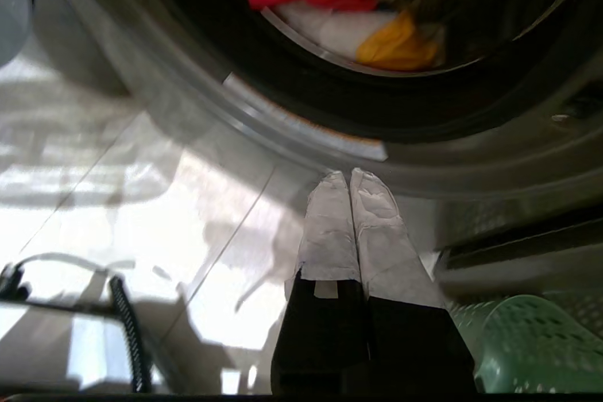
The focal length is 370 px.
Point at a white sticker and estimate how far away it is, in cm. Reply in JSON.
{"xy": [360, 147], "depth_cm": 50.7}
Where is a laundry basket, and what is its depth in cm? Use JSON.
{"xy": [539, 355], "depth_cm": 66.8}
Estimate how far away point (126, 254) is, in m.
0.777
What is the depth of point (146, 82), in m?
0.600
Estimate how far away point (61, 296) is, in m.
0.742
